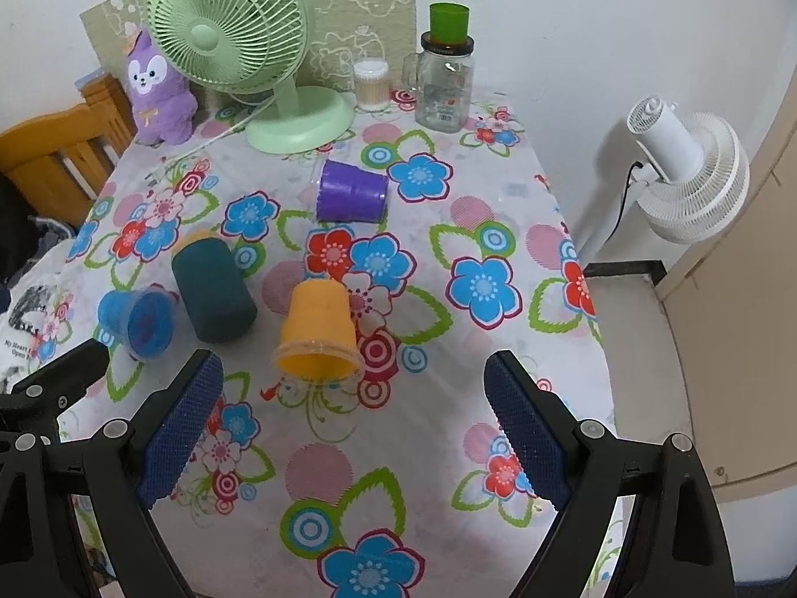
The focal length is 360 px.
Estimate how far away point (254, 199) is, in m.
0.450
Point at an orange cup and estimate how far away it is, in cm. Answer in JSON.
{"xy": [318, 351], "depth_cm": 25.3}
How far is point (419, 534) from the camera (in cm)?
22.3
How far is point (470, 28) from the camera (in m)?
0.478
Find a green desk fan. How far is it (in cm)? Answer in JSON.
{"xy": [228, 6], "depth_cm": 27.3}
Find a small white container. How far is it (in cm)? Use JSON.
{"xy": [370, 73], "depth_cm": 48.9}
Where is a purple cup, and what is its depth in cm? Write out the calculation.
Location: (350, 194)
Edge pixels: (317, 189), (386, 196)
Span in pixels = √((386 - 317)² + (196 - 189)²) = 69 px
Real span ≈ 7.2 cm
Depth = focal length · real span / span in pixels = 360 · 7.2 / 69 = 37.6 cm
